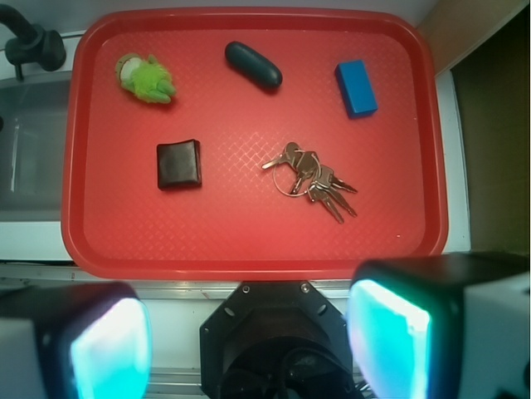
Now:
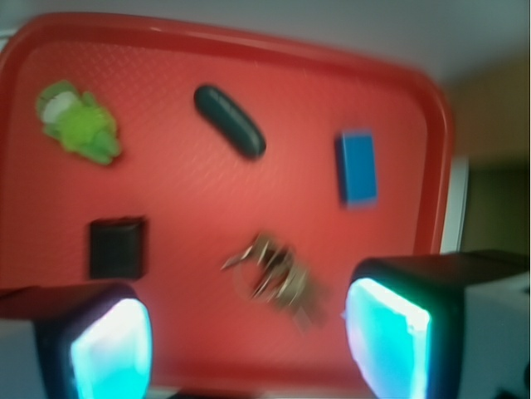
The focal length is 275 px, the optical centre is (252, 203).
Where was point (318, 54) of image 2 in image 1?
[309, 13]
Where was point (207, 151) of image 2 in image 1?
[238, 91]
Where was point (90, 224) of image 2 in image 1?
[157, 148]
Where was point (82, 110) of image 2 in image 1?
[148, 66]
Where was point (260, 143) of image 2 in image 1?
[278, 76]
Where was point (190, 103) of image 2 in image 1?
[222, 61]
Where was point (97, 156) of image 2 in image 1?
[161, 95]
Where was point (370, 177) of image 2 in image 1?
[367, 90]
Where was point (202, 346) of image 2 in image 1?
[252, 244]
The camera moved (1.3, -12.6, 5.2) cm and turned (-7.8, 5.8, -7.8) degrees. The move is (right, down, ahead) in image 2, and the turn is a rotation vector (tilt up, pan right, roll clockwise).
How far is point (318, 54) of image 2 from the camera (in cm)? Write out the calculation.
Match in image 1: (309, 13)
Lens distortion: too large to triangulate
Depth ≈ 23.4 cm
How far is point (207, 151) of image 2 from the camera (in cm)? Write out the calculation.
Match in image 1: (238, 91)
Lens distortion: small
Without the rotation = (238, 91) rotated by (7.8, -5.8, 7.8) degrees = (227, 41)
Disparity in y = 41 - 151 = -110 px
Pixels from centre = 41 - 203 = -162 px
Depth = (focal length × move down - pixels from centre × move ahead) / disparity = (275 × (-12.6) - (-162) × 5.2) / (-110) = (-3465 - (-842.4)) / (-110) = -2622.6 / (-110) = 23.8 cm
